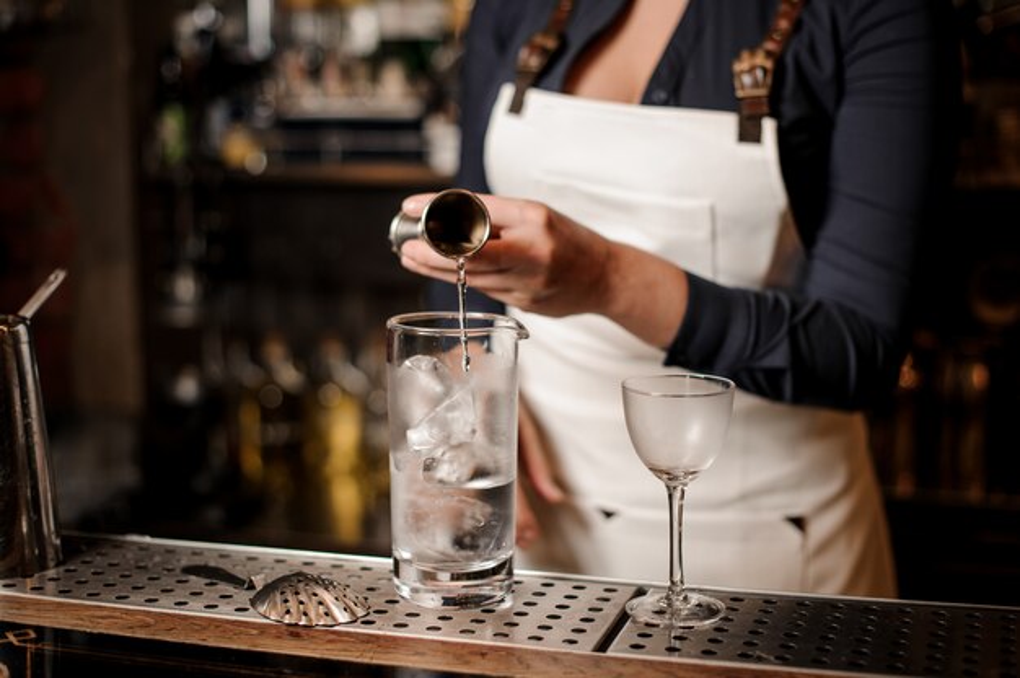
Between the glass foot near 675,610 and the blurred bottle near 336,440, the one more in the foreground is the glass foot.
Looking at the apron bib near 584,364 and the stainless steel jigger near 445,225, the one further back is the apron bib.
The front-to-back separation from the metal bar strainer near 294,597 back to pixel 72,0 is 5.7 feet.
